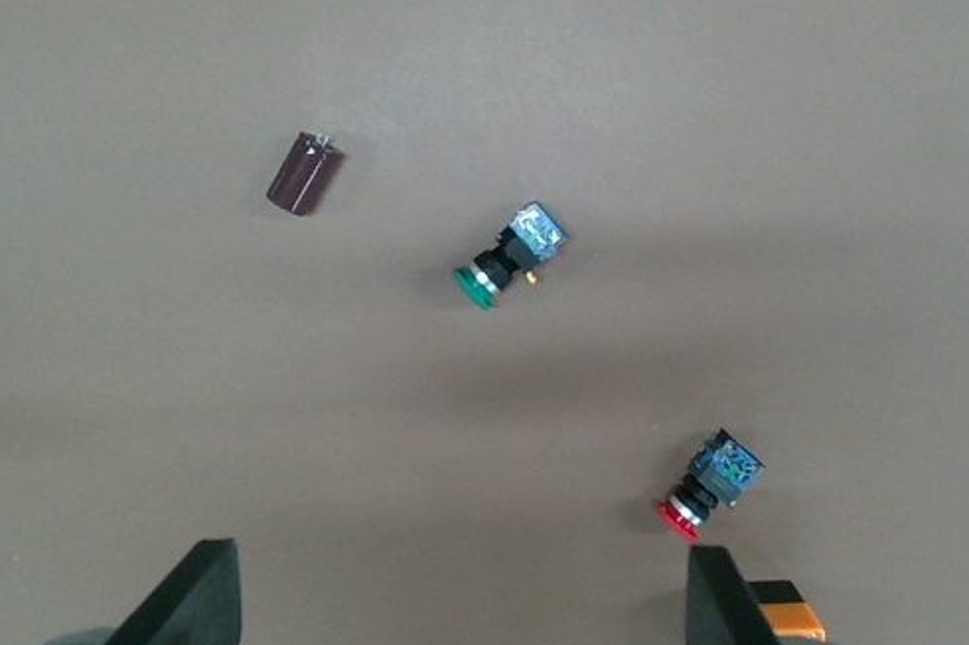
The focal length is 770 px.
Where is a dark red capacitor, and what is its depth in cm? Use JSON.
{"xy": [310, 162], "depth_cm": 51.2}
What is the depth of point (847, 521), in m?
0.579
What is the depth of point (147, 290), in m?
0.552
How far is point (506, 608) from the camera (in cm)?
59.3
